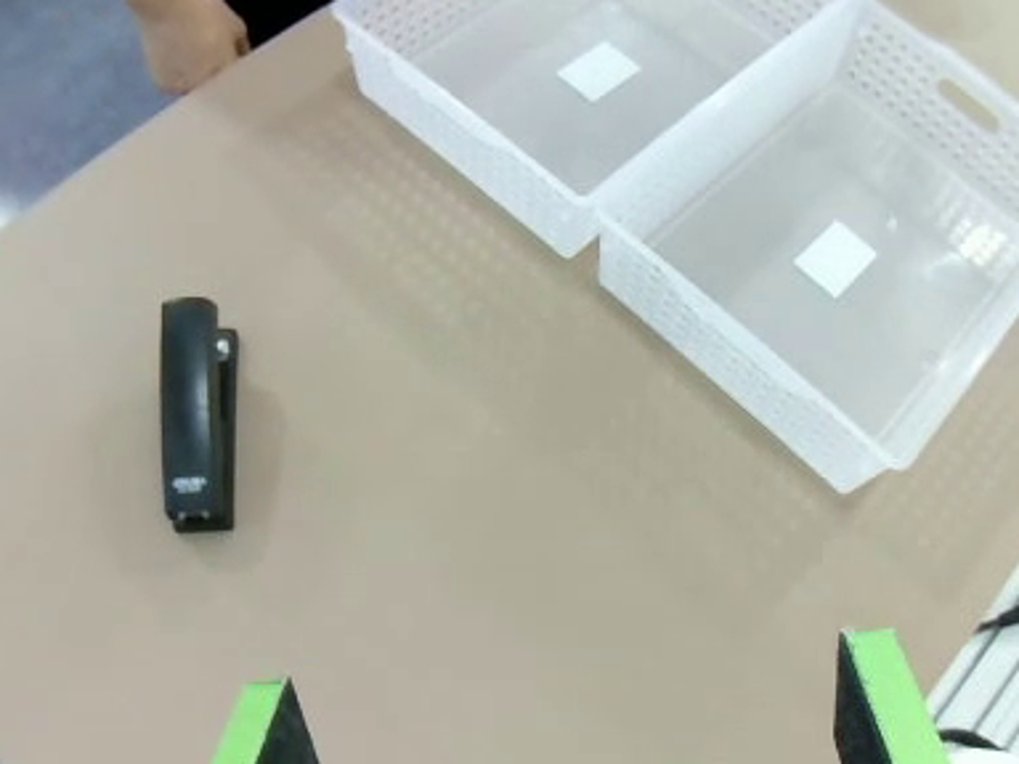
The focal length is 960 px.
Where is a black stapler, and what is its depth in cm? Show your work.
Location: (203, 354)
Edge pixels: (199, 298), (199, 529)
Apparent size = 529 - 298 = 231 px
Actual size: about 11.9 cm
Distance from the camera = focal length * actual size / apparent size = 960 * 11.9 / 231 = 49.5 cm
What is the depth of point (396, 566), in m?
0.49
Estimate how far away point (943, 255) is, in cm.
59.4
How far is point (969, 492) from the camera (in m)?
0.53
